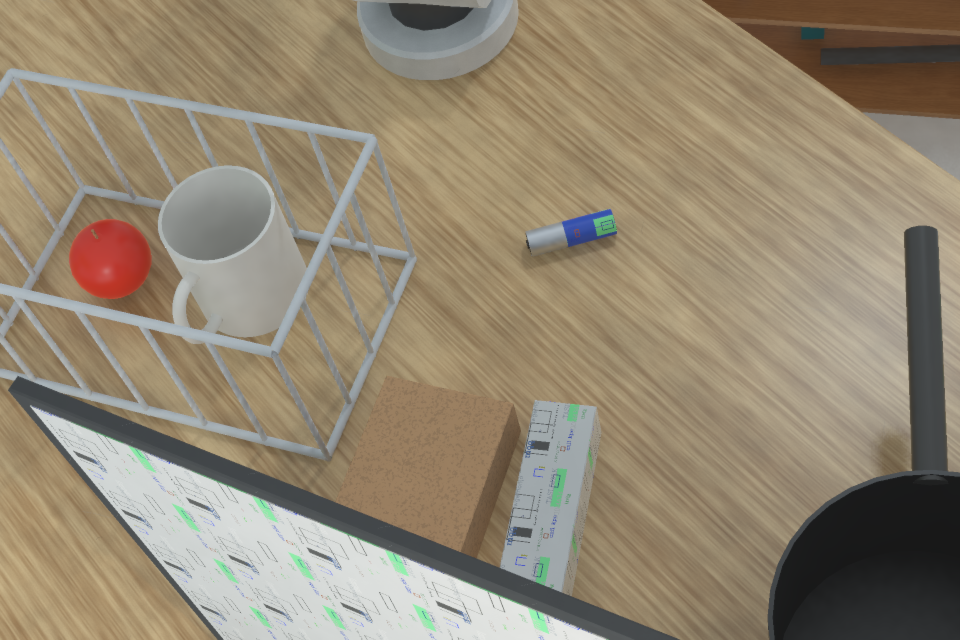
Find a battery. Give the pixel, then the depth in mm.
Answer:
(571, 232), 1202 mm

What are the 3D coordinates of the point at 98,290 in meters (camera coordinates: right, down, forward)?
(-0.305, -0.024, 1.226)

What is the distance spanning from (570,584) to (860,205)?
38.7cm

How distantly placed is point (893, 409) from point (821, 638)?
184 mm

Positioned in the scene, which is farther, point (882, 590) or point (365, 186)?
point (365, 186)

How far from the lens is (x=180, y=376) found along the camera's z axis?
3.969ft

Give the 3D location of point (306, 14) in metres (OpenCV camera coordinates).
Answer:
(-0.159, -0.279, 1.400)

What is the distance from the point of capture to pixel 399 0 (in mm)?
1281

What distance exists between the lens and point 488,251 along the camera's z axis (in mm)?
1228

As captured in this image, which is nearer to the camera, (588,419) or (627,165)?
(588,419)

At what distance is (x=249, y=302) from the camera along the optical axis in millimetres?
1180

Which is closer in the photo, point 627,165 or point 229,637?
point 229,637

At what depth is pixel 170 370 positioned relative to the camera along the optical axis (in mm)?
1102

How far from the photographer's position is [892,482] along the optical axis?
37.51 inches

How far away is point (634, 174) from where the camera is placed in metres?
1.246

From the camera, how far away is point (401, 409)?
1111 mm

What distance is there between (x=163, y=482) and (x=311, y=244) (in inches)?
22.84

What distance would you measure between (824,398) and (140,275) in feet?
1.789
